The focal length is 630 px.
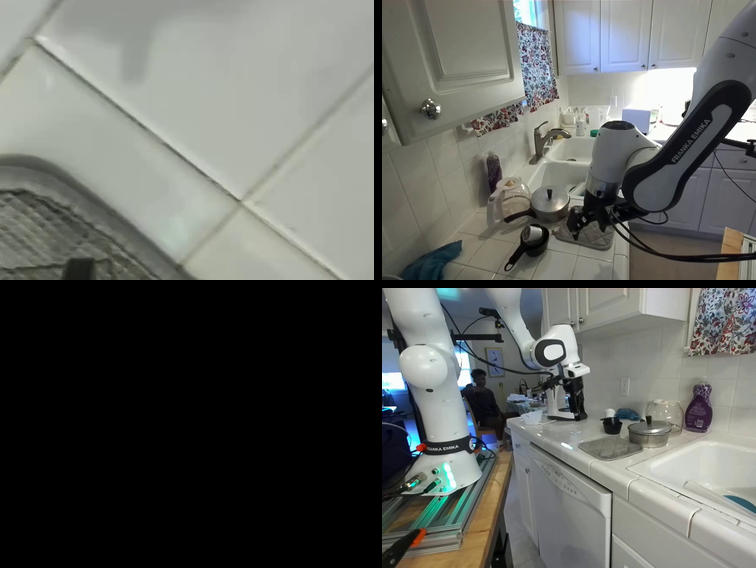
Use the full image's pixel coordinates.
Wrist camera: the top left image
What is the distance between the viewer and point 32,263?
0.26 meters

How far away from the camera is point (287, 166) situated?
0.877 ft

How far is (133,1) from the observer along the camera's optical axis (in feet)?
0.75

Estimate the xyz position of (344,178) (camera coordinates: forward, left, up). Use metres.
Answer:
(0.275, -0.068, -0.017)

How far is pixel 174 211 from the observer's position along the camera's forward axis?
26.6cm

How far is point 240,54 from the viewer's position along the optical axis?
0.24m

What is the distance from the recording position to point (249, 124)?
25.6 cm

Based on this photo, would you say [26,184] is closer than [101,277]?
Yes

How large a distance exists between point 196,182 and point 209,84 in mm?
43

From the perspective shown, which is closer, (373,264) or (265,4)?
(265,4)

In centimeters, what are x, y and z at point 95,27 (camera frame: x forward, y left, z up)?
(22.9, 3.3, 4.0)

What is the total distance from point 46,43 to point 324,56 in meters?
0.11

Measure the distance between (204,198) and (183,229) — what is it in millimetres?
17

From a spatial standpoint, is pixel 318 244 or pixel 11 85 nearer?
pixel 11 85

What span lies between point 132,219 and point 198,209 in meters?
0.03

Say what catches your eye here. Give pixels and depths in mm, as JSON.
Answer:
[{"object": "white-tiled bench", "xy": [311, 85], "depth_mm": 255}]

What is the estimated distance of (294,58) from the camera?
0.25 meters

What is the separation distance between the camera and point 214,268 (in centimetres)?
28.2
